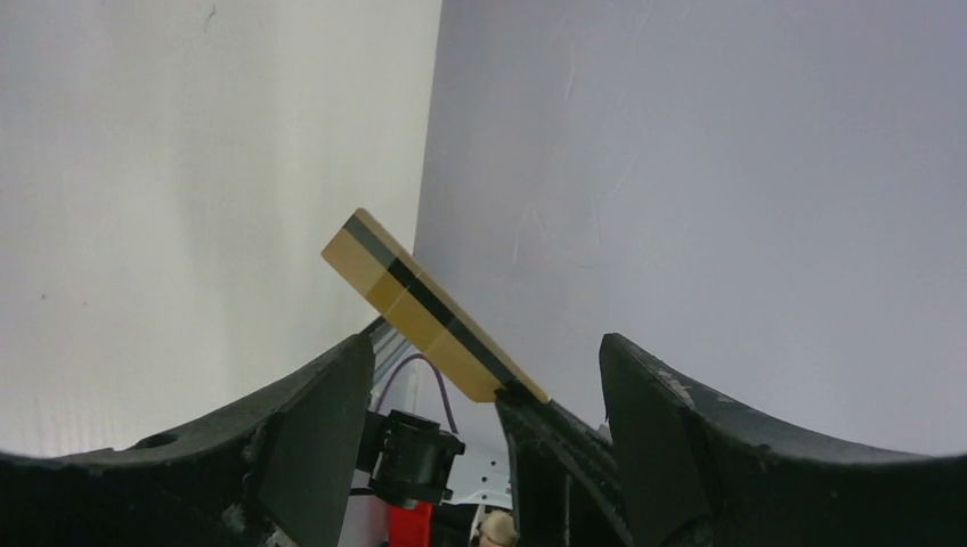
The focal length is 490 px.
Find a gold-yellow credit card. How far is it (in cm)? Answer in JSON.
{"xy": [364, 253], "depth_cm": 15.7}
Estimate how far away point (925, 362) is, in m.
0.643
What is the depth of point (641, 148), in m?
0.657
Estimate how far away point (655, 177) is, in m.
0.664
